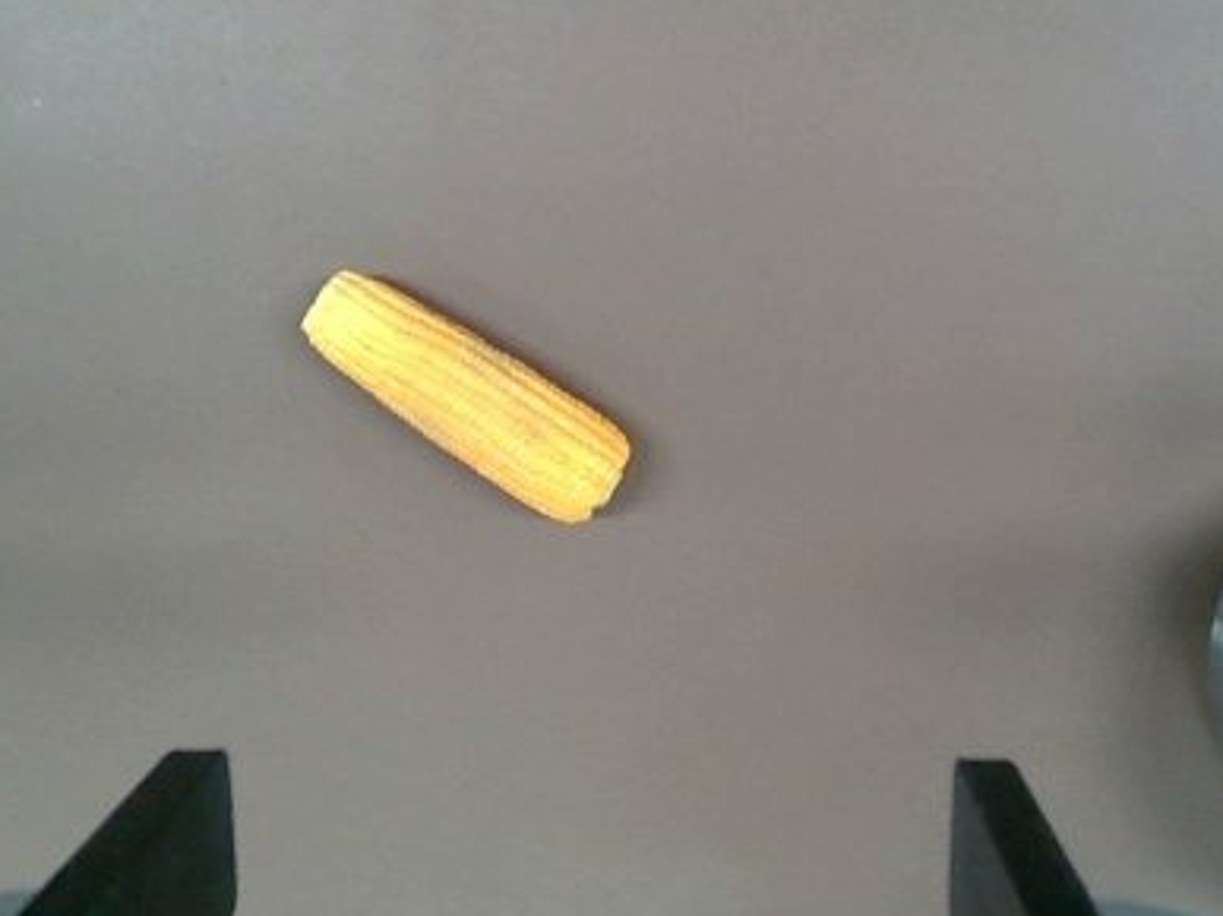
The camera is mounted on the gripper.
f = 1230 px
> real length of the yellow corn?
15.3 cm
> Please work out how wide the yellow corn is.
4.8 cm
